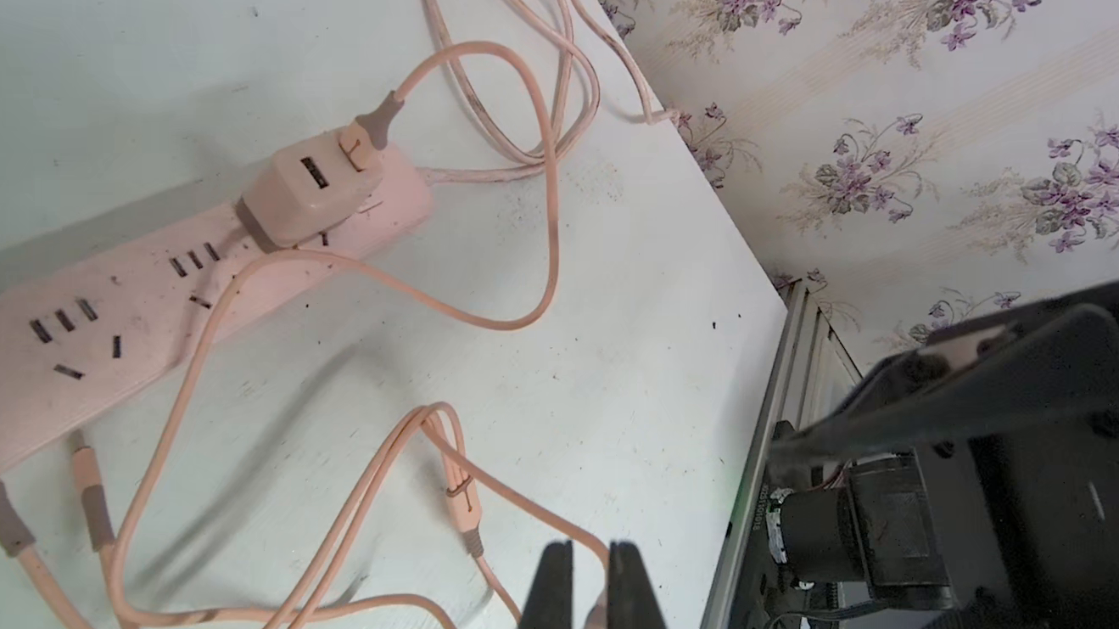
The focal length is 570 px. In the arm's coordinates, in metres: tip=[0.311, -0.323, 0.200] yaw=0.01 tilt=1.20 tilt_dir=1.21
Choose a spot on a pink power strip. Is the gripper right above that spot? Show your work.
Pink power strip: at (18, 369)
Where the gripper would land: (244, 614)
Gap right in the image ≈ -0.089 m
Gap up in the image ≈ 0.057 m
Image right, in the arm's axes = (cos(yaw), sin(yaw)) = (cos(0.01), sin(0.01)) = (1.000, 0.010)
Image up, in the arm's axes = (-sin(yaw), cos(yaw)) = (-0.010, 1.000)
Move = gap right · image right + gap up · image up = -0.089 · (1.000, 0.010) + 0.057 · (-0.010, 1.000) = (-0.090, 0.056) m
Target = tip + move = (0.311, -0.323) + (-0.090, 0.056) = (0.221, -0.267) m
Length of the move = √((-0.090)² + 0.056²) = 0.106 m
Lined up (within 0.02 m)? 0.106 ≥ 0.02, so no
